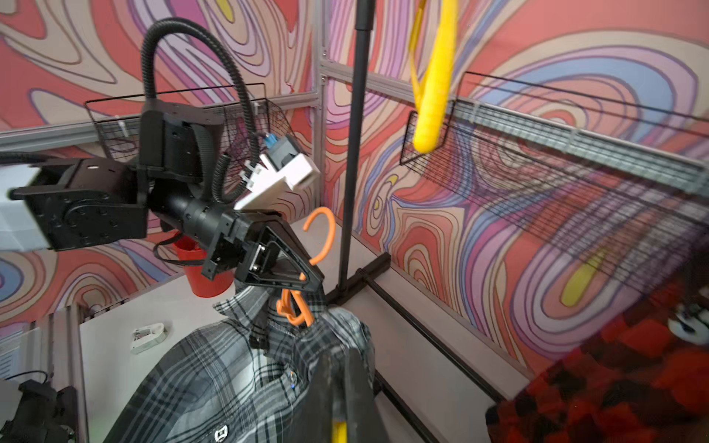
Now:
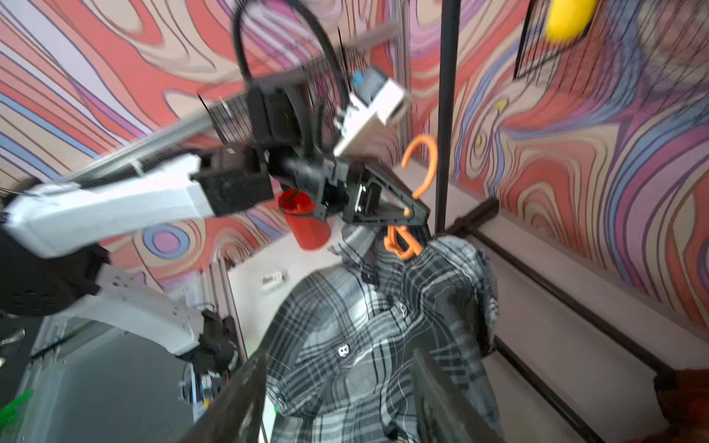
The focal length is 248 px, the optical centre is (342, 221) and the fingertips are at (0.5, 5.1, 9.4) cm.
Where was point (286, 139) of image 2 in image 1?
[182, 176]
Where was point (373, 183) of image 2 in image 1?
[272, 243]
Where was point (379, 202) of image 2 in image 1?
[277, 260]
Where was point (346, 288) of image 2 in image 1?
[232, 353]
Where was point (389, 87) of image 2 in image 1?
[299, 159]
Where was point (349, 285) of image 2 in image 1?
[236, 350]
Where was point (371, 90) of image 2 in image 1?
[282, 157]
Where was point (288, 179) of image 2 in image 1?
[174, 220]
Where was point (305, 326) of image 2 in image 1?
[175, 406]
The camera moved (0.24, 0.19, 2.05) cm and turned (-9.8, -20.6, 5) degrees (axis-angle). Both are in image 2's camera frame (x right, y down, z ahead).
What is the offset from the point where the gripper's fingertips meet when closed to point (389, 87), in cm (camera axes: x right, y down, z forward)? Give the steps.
Match in image 1: (299, 159)
Lens distortion: small, but non-square pixels can throw off triangulation
Depth by eye: about 23.0 cm
Right of the camera: about 4.3 cm
Down from the camera: about -11.6 cm
From the fingertips = (right, down, depth) - fingertips = (4.3, -11.6, 23.0) - (0.5, 5.1, 9.4) = (3.8, -16.7, 13.6) cm
Is that point where the fingertips would close? no
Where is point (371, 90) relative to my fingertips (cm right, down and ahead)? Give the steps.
Match in image 1: (282, 157)
Lens distortion: small, but non-square pixels can throw off triangulation
Depth by eye: about 23.8 cm
Right of the camera: about 2.8 cm
Down from the camera: about -11.7 cm
From the fingertips = (right, down, depth) - fingertips = (2.8, -11.7, 23.8) - (0.5, 5.1, 9.4) = (2.3, -16.8, 14.4) cm
Is that point where the fingertips would close? no
